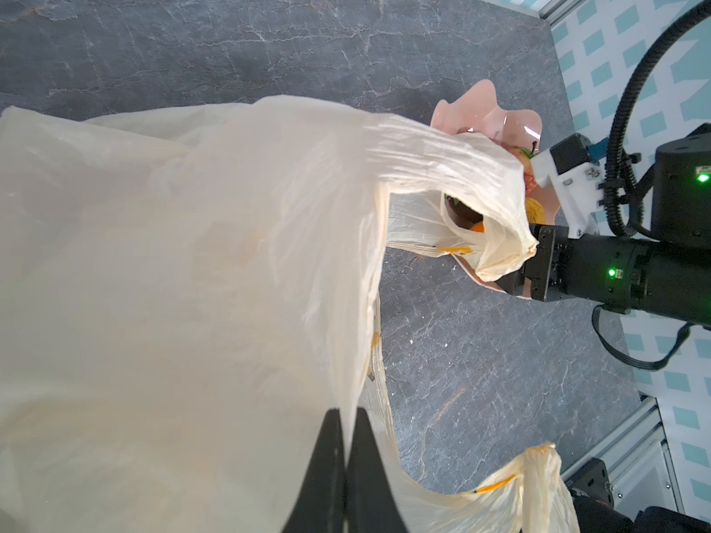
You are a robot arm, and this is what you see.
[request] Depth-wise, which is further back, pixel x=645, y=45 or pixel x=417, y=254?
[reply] pixel x=645, y=45
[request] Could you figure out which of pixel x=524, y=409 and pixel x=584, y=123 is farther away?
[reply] pixel x=584, y=123
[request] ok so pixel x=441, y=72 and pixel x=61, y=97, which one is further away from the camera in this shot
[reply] pixel x=441, y=72
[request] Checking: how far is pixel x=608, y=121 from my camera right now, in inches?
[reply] 23.3
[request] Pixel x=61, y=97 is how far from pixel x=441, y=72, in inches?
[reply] 17.6
